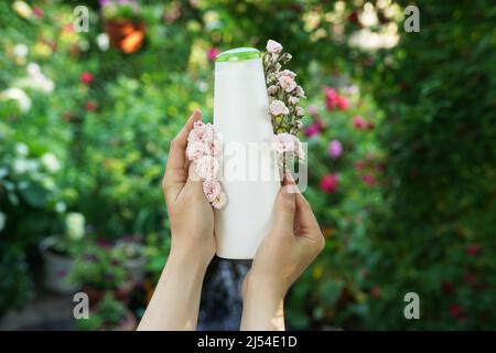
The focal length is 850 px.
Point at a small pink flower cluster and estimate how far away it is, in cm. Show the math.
Location: (283, 104)
Edges: (275, 41), (291, 158)
Size in the image = √((291 − 275)² + (158 − 41)²) = 118 px
Actual size ≈ 12.3 cm
Depth = focal length × actual size ÷ size in the image = 850 × 12.3 ÷ 118 = 88.6 cm
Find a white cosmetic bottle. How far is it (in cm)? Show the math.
Location: (243, 153)
Edges: (240, 47), (247, 257)
Size in the image = √((247 − 240)² + (257 − 47)²) = 210 px
Actual size ≈ 21.5 cm
Depth = focal length × actual size ÷ size in the image = 850 × 21.5 ÷ 210 = 87.0 cm
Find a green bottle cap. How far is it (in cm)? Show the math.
Location: (238, 54)
Edges: (215, 57), (259, 52)
Size in the image = √((259 − 215)² + (57 − 52)²) = 44 px
Actual size ≈ 4.5 cm
Depth = focal length × actual size ÷ size in the image = 850 × 4.5 ÷ 44 = 86.9 cm
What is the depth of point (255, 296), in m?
0.849
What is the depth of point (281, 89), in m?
0.889
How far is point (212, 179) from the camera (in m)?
0.860
